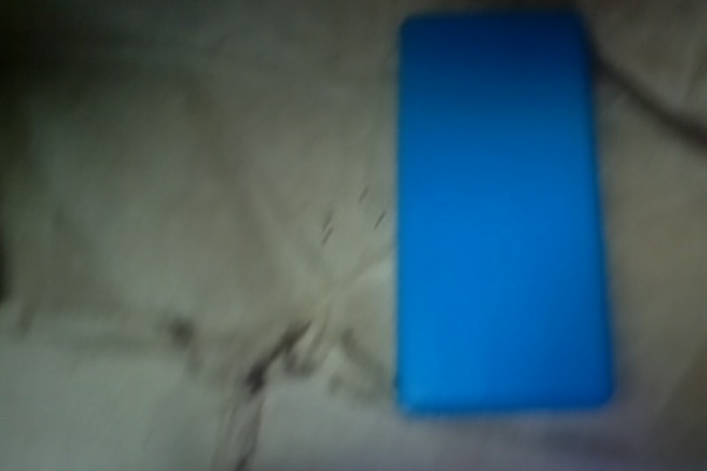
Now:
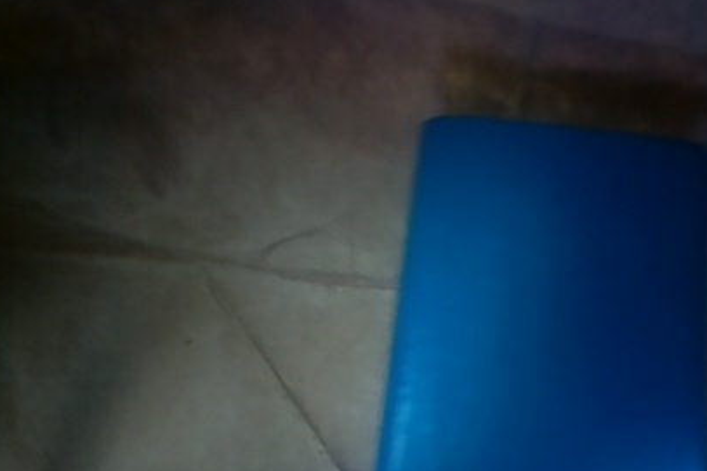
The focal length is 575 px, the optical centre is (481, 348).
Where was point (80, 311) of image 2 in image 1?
[87, 83]
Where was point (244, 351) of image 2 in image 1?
[201, 112]
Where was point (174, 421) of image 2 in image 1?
[151, 155]
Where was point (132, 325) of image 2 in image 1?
[124, 93]
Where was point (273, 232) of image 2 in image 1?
[225, 28]
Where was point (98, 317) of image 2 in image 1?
[99, 87]
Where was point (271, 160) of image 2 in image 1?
out of view
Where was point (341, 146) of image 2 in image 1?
out of view
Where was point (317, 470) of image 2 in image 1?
[249, 190]
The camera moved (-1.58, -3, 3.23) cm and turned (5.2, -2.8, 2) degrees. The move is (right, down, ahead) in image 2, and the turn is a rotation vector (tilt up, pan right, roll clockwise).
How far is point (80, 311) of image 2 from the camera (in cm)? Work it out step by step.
Match in image 1: (87, 83)
Lens distortion: too large to triangulate
Estimated depth ≈ 6.7 cm
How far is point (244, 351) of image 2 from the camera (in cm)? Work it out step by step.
Match in image 1: (201, 112)
Lens distortion: too large to triangulate
Estimated depth ≈ 6.8 cm
